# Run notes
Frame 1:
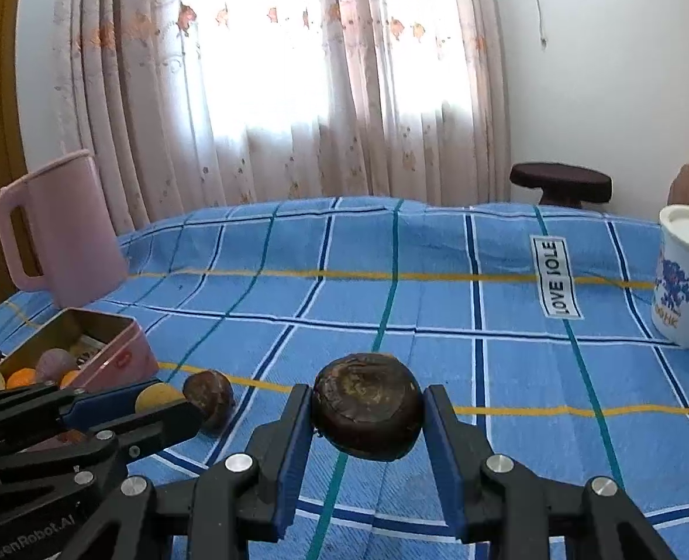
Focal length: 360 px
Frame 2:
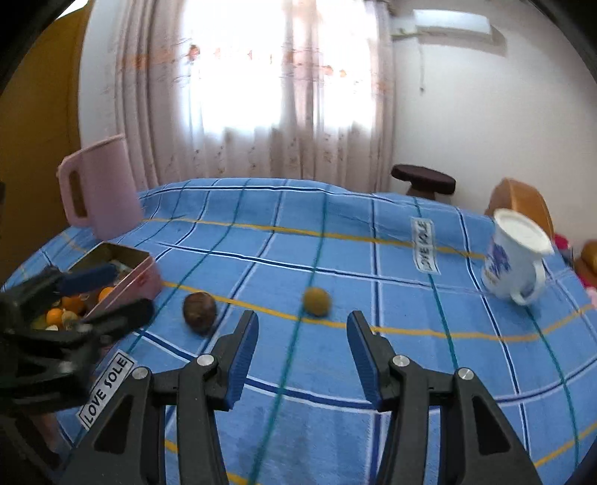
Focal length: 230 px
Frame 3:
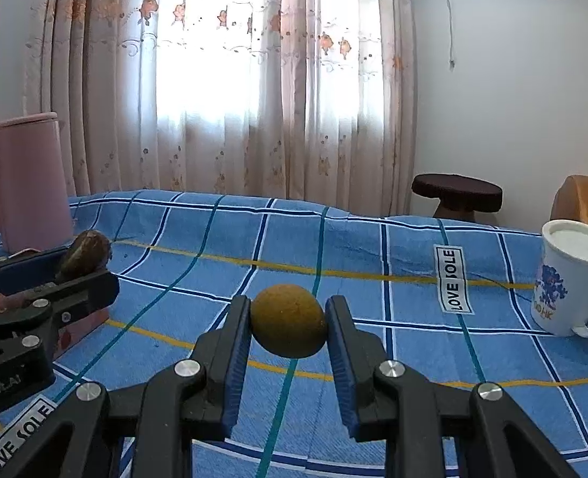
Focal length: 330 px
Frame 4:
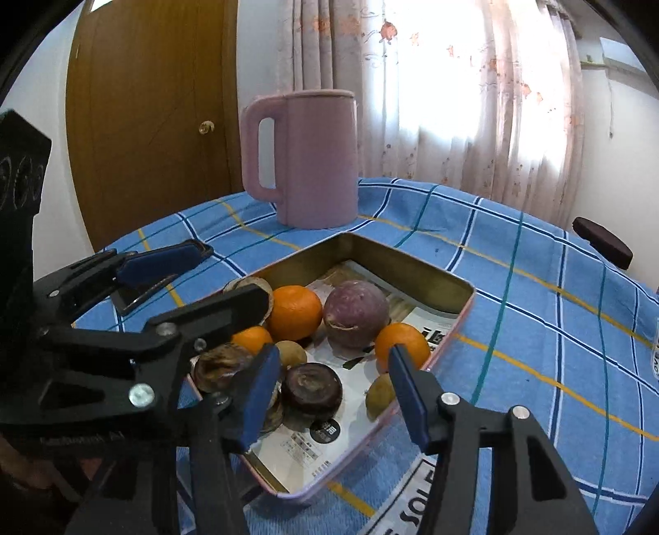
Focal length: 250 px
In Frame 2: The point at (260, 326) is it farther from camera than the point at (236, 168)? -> No
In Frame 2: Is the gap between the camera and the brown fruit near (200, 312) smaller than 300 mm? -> Yes
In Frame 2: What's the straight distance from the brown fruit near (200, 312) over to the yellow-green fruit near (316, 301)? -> The straight-line distance between the brown fruit near (200, 312) and the yellow-green fruit near (316, 301) is 110 mm.
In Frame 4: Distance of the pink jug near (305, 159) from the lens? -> The pink jug near (305, 159) sits 327 mm from the camera.
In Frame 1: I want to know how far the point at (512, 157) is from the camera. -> The image puts the point at (512, 157) at a depth of 2189 mm.
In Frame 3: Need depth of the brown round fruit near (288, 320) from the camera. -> Along the camera's viewing axis, the brown round fruit near (288, 320) is 106 mm out.
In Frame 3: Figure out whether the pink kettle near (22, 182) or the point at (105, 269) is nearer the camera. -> Looking at the point at (105, 269) and the pink kettle near (22, 182), the camera sits closer to the point at (105, 269).
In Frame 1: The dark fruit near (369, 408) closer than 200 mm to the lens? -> Yes
